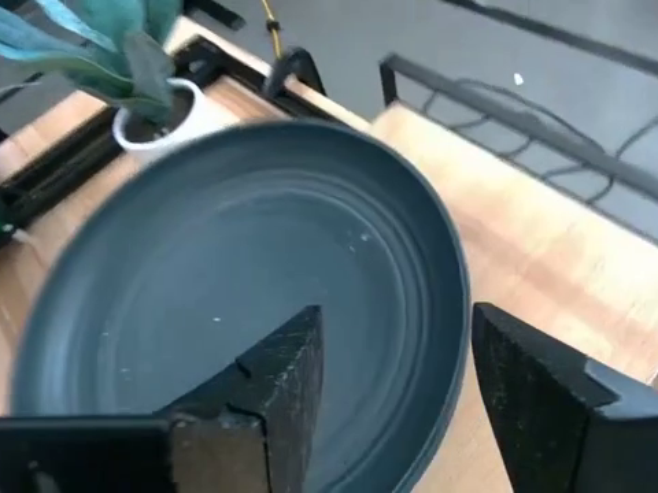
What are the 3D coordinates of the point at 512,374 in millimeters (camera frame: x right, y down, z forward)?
(34, 24, 81)

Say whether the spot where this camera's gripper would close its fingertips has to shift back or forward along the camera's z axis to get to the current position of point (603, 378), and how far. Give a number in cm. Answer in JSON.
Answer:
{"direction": "back", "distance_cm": 4.2}

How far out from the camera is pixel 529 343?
81mm

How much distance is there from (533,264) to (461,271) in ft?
0.158

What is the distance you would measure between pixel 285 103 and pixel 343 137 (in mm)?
318

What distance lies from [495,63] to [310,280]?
172.7 cm

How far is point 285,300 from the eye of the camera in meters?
0.216

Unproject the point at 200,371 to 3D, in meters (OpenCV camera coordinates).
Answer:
(-0.059, 0.058, 0.211)

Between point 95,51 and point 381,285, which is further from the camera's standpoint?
point 95,51

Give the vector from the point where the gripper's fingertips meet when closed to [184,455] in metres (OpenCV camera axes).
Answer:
(-0.030, -0.001, -0.070)

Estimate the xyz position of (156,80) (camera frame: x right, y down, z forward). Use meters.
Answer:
(-0.158, -0.154, 0.421)

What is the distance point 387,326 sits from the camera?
196mm

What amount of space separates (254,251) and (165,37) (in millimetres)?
278

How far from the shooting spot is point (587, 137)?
1384mm

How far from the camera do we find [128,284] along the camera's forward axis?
23.5 cm

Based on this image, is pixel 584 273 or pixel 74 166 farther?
pixel 74 166

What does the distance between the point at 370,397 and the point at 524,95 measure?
1.634 metres

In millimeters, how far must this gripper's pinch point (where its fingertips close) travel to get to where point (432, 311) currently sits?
84

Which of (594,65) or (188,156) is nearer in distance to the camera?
(188,156)

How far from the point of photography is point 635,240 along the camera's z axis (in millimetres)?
197

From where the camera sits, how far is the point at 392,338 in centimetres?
19.2

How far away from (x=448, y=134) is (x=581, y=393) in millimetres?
215

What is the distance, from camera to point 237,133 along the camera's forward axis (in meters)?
0.237

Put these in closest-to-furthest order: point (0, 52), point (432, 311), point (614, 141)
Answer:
point (432, 311) → point (0, 52) → point (614, 141)

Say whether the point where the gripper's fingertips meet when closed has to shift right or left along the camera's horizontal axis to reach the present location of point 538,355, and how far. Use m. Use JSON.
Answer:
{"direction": "right", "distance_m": 0.019}

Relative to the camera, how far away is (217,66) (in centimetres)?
57.0

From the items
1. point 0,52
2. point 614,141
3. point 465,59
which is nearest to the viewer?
point 0,52
